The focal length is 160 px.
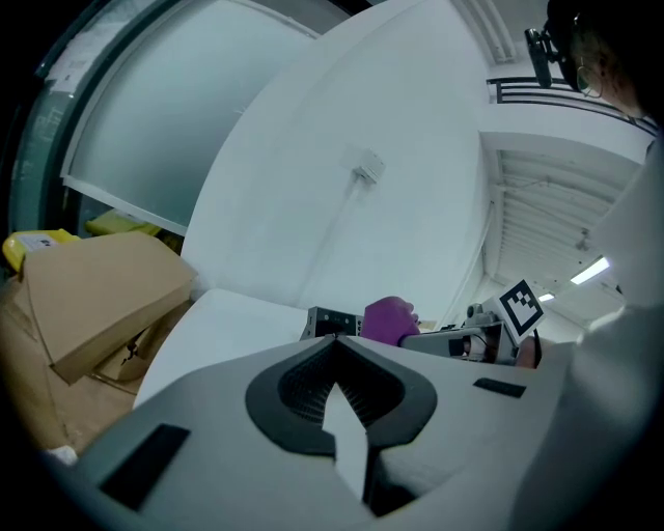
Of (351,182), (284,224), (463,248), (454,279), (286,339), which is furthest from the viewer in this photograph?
(454,279)

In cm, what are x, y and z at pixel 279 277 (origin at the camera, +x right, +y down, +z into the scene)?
(-15.6, 3.9, 44.4)

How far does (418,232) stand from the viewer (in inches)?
28.49

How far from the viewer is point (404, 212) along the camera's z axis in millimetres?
618

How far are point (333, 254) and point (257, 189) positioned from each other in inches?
11.70

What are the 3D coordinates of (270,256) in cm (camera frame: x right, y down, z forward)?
(-17.1, -2.1, 41.0)

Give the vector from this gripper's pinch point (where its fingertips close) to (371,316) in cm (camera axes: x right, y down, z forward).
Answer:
(4.7, 2.0, 9.9)

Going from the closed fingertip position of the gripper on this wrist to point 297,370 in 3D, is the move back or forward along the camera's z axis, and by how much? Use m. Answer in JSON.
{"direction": "back", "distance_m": 0.049}

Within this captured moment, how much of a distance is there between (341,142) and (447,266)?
4.020 feet

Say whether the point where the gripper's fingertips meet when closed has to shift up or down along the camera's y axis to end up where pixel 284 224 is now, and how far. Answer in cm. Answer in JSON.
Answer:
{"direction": "up", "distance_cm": 16.0}

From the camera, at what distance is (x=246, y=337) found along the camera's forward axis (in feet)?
0.84

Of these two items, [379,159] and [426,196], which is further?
[426,196]

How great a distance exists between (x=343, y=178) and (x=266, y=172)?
8.94 inches

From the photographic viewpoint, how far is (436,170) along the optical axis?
2.108 feet

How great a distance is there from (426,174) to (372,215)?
39.5 centimetres

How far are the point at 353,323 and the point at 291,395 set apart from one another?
260 millimetres

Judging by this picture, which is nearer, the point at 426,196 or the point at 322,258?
the point at 322,258

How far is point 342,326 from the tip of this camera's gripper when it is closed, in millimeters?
187

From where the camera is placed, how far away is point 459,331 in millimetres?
151

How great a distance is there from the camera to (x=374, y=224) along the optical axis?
559 millimetres

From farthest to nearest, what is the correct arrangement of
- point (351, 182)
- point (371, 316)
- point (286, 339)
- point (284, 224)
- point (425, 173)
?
point (425, 173)
point (351, 182)
point (284, 224)
point (286, 339)
point (371, 316)

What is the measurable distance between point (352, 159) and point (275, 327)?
0.51 meters

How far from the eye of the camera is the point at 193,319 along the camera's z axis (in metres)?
0.22

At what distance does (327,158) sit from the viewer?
39.1 cm

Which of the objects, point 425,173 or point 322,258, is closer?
point 322,258

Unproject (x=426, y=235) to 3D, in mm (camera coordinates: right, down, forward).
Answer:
(514, -155, 776)

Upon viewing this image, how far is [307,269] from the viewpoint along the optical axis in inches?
19.05
